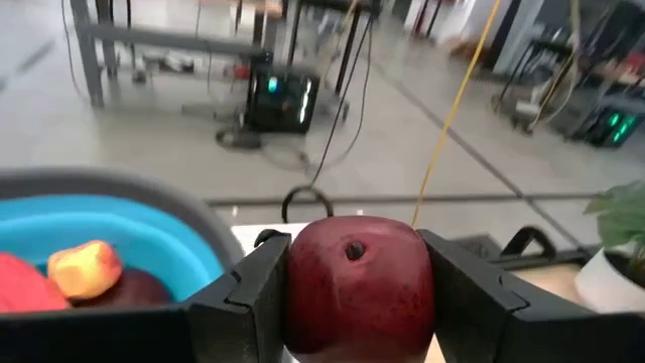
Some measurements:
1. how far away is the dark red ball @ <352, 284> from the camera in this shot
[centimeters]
Close to 7.6 centimeters.
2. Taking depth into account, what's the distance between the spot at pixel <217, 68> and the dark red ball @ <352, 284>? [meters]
Straight line: 2.802 meters.
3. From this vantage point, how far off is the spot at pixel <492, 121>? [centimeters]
Roughly 396.2 centimeters from the viewpoint.
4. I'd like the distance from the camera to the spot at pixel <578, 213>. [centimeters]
Around 257.8 centimeters.
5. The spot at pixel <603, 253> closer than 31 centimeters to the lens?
No
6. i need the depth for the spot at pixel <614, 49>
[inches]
Its depth is about 145.6 inches.
